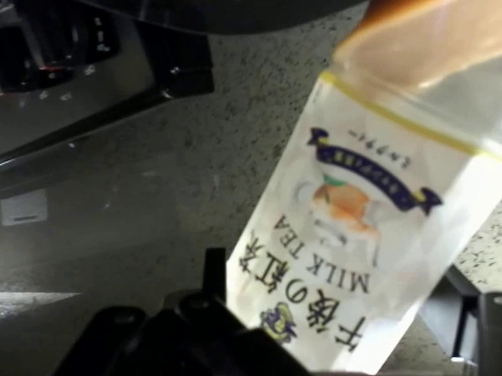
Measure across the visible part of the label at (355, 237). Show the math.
True size ≈ 5.7 cm
Opposite edges: (264, 192), (439, 279)
Size in pixels = √((439 − 264)² + (279 − 192)²) = 195 px
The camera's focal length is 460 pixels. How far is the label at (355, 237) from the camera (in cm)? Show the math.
Distance = focal length × true size ÷ size in pixels = 460 × 5.7 ÷ 195 = 13.4 cm
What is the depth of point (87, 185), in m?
0.602
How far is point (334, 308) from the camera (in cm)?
13.2
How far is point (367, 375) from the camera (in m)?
0.098
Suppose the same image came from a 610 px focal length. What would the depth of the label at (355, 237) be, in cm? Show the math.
Distance = focal length × true size ÷ size in pixels = 610 × 5.7 ÷ 195 = 17.8 cm
